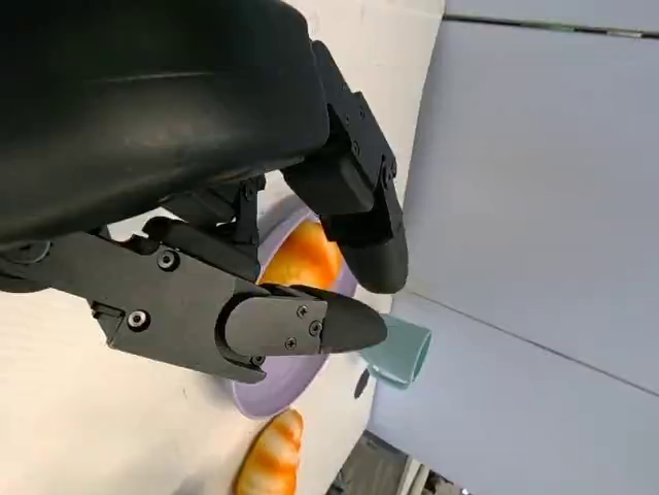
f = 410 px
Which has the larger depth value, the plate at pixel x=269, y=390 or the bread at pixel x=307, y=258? The plate sits farther back.
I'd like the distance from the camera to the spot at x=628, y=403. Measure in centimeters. Approximately 52.8cm.
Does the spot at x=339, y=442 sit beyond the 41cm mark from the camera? yes
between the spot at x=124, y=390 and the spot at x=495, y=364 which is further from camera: My answer is the spot at x=495, y=364.
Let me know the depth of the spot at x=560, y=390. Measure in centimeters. Roughly 57.6cm from the viewpoint.
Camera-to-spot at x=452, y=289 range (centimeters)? I'd estimate 61.5cm.
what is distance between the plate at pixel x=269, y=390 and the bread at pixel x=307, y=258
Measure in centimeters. approx 14.8cm
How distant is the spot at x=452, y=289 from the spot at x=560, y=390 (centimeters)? roughly 20.7cm
